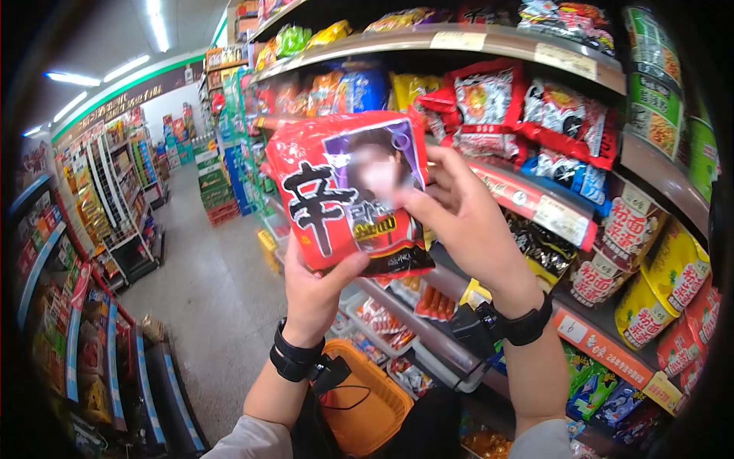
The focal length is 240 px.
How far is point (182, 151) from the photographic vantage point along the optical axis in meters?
4.27

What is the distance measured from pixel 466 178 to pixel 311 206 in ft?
0.43

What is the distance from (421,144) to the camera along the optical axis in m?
0.19

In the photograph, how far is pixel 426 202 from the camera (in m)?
0.18

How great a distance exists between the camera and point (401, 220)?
0.713 ft

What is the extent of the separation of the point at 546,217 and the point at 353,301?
0.67 meters

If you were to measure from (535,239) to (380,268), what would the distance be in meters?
0.28

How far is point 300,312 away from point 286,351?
71 millimetres

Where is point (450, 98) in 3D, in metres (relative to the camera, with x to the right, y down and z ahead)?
(0.127, -0.213, 0.311)

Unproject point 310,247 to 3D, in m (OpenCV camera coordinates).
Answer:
(-0.054, 0.013, 0.211)

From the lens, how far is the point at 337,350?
0.86 metres

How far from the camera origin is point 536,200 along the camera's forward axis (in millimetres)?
254

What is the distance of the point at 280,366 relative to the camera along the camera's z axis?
0.25m

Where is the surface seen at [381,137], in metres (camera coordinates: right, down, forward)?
(0.010, -0.079, 0.182)

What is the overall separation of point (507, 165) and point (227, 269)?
5.933 feet

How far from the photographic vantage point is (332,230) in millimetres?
205

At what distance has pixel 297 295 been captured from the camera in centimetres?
22.9
